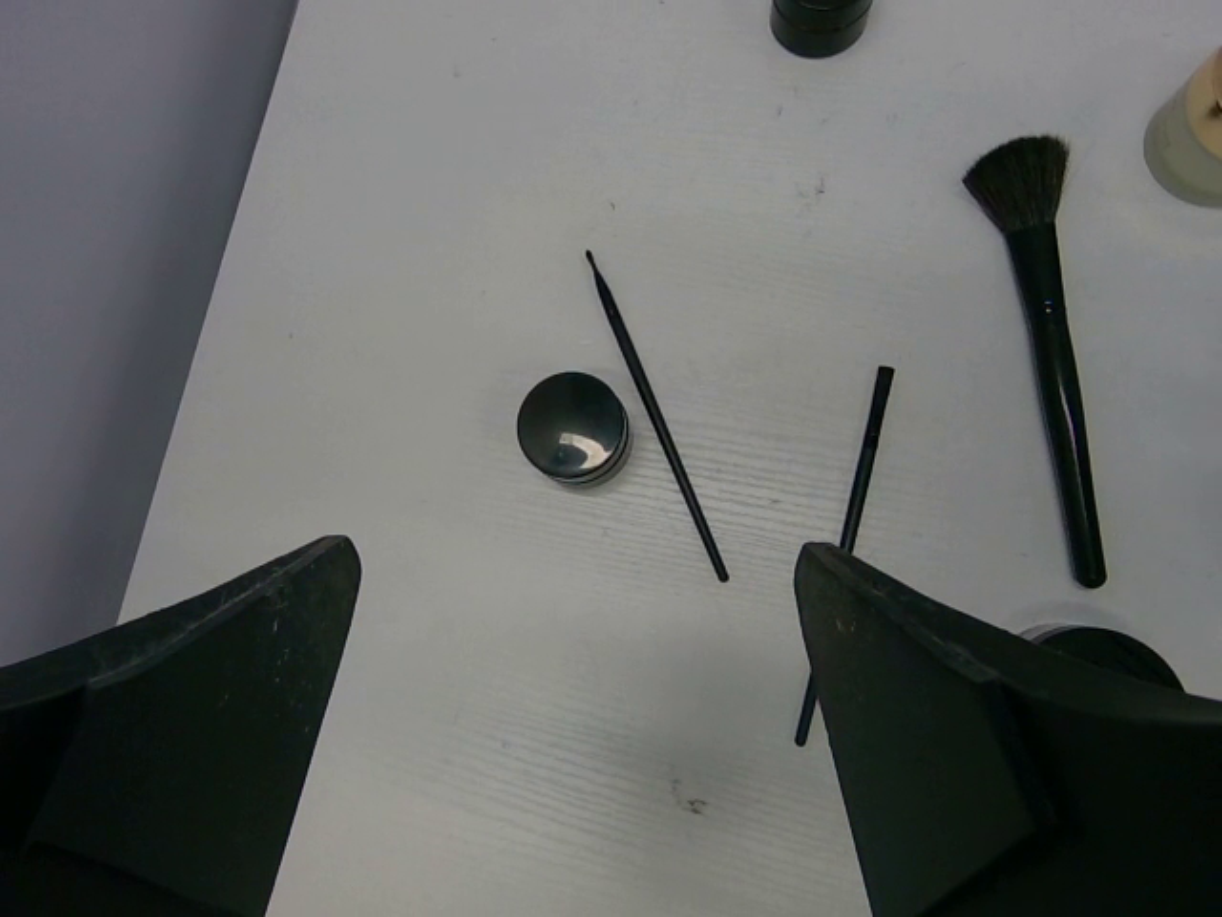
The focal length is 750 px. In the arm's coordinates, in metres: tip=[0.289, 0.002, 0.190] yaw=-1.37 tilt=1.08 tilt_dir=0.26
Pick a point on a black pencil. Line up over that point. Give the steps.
Black pencil: pixel (604, 291)
Going straight down, the gripper lands at: (640, 588)
Offset right in the image ≈ -0.015 m
Offset up in the image ≈ 0.134 m
Image right, in the arm's axes = (cos(yaw), sin(yaw)) = (cos(-1.37), sin(-1.37)) = (0.199, -0.980)
Image up, in the arm's axes = (-sin(yaw), cos(yaw)) = (0.980, 0.199)
Move = offset right × image right + offset up × image up = -0.015 × (0.199, -0.980) + 0.134 × (0.980, 0.199) = (0.128, 0.041) m
New position = tip + move = (0.289, 0.002) + (0.128, 0.041) = (0.417, 0.043) m
Distance to move = √(0.128² + 0.041²) = 0.134 m
Lined up before the move (within 0.02 m)? 0.134 ≥ 0.02, so no
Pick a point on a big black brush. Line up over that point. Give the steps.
Big black brush: pixel (1016, 182)
Going straight down, the gripper lands at: (640, 588)
Offset right in the image ≈ 0.163 m
Offset up in the image ≈ 0.167 m
Image right, in the arm's axes = (cos(yaw), sin(yaw)) = (cos(-1.37), sin(-1.37)) = (0.199, -0.980)
Image up, in the arm's axes = (-sin(yaw), cos(yaw)) = (0.980, 0.199)
Move = offset right × image right + offset up × image up = 0.163 × (0.199, -0.980) + 0.167 × (0.980, 0.199) = (0.196, -0.127) m
New position = tip + move = (0.289, 0.002) + (0.196, -0.127) = (0.485, -0.125) m
Distance to move = √(0.196² + (-0.127)²) = 0.234 m
Lined up before the move (within 0.02 m)? 0.234 ≥ 0.02, so no
